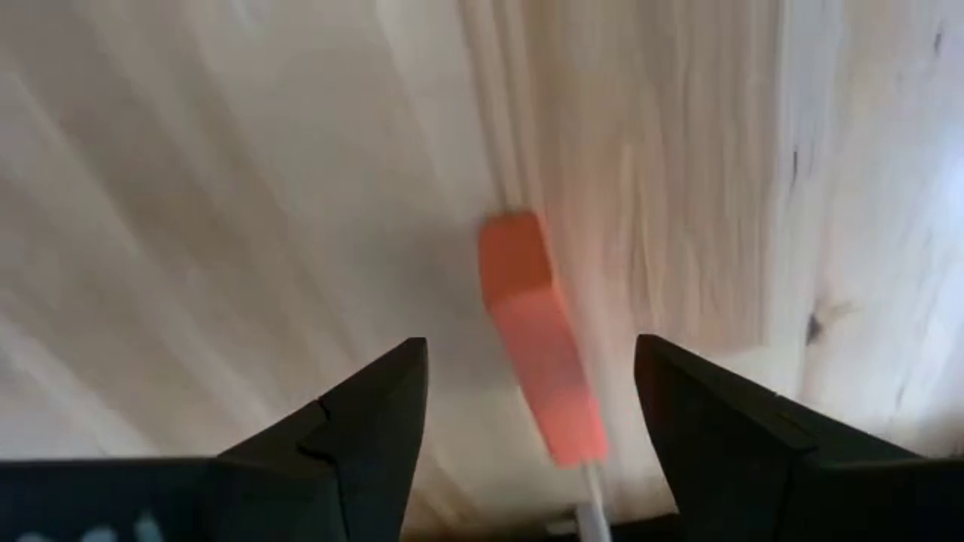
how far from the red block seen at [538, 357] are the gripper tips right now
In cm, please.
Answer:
Approximately 0.3 centimeters.
